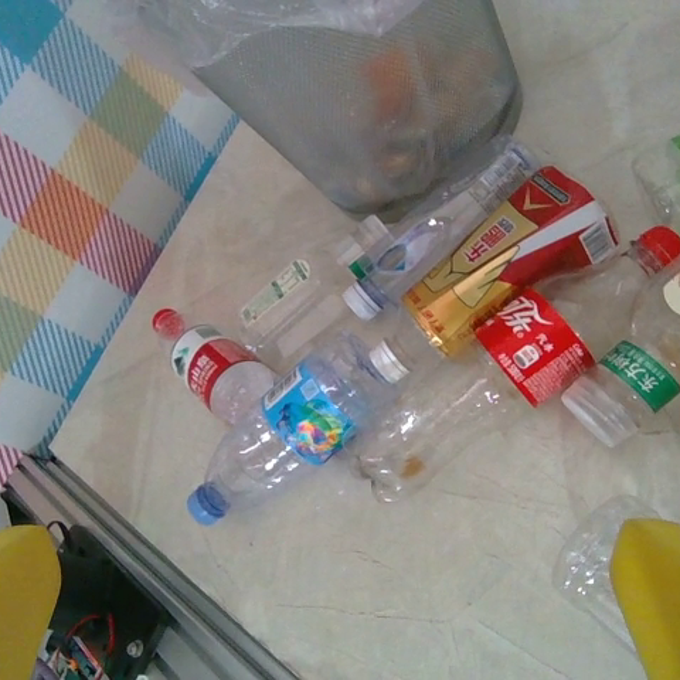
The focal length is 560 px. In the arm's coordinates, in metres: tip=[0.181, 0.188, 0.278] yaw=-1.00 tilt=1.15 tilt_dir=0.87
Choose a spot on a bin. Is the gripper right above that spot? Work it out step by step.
Bin: pixel (359, 101)
Spot straight below the gripper: (629, 664)
Offset right in the picture ≈ -0.057 m
Offset up in the picture ≈ 0.357 m
Picture right, in the arm's axes = (cos(yaw), sin(yaw)) = (cos(-1.00), sin(-1.00)) = (0.540, -0.841)
Picture up, in the arm's axes = (-sin(yaw), cos(yaw)) = (0.841, 0.540)
Move = offset right × picture right + offset up × picture up = -0.057 × (0.540, -0.841) + 0.357 × (0.841, 0.540) = (0.269, 0.241) m
Target = tip + move = (0.181, 0.188) + (0.269, 0.241) = (0.450, 0.429) m
Distance to move = √(0.269² + 0.241²) = 0.361 m
Lined up (within 0.02 m)? 0.361 ≥ 0.02, so no
